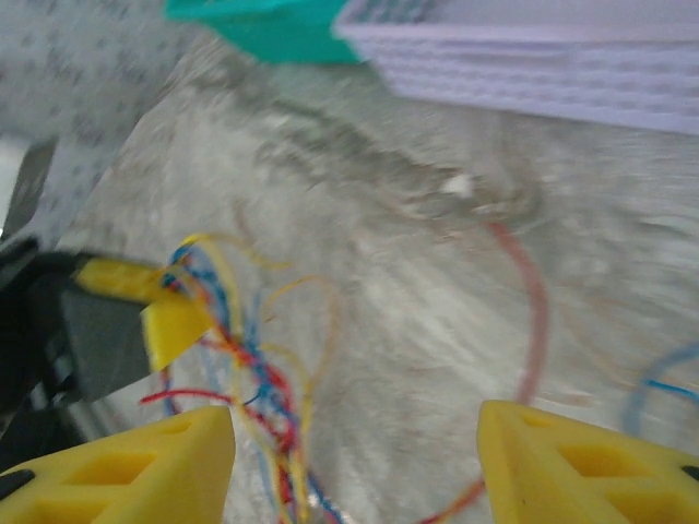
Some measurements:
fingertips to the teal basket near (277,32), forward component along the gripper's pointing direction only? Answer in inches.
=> about 14.1 in
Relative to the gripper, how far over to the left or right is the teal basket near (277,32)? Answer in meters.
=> left by 0.065 m
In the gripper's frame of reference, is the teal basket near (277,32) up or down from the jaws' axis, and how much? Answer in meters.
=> up by 0.097 m
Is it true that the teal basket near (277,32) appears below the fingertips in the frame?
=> no
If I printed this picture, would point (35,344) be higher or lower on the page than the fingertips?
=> higher
